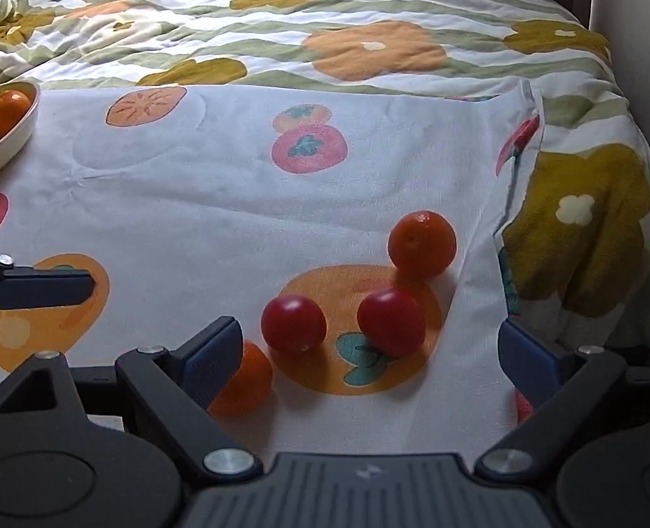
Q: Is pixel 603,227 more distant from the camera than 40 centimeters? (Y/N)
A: Y
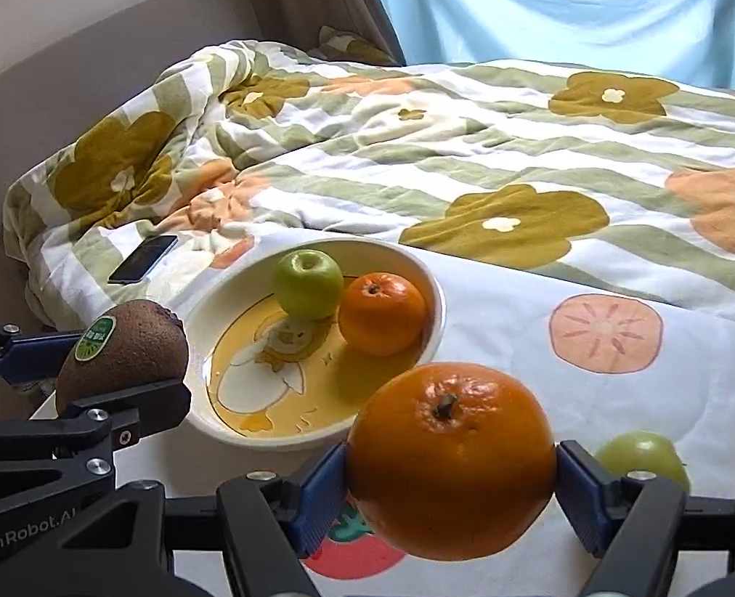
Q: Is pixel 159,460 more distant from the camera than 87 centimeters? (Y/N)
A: N
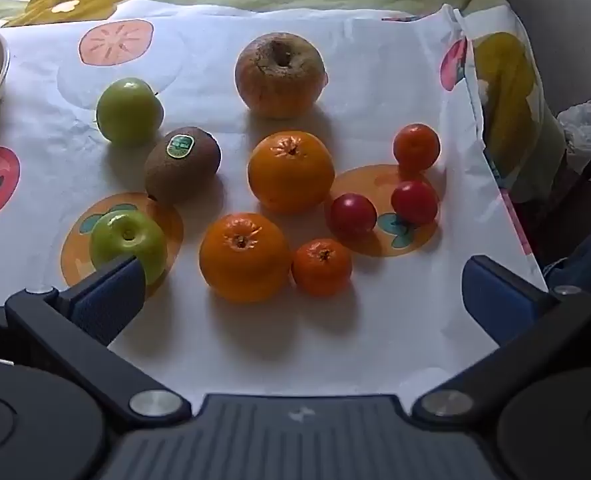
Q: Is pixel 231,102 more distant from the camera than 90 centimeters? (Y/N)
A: N
